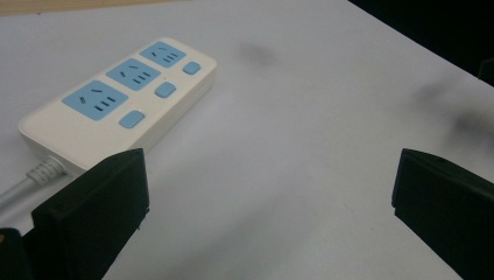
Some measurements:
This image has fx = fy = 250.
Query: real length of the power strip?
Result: 168 mm
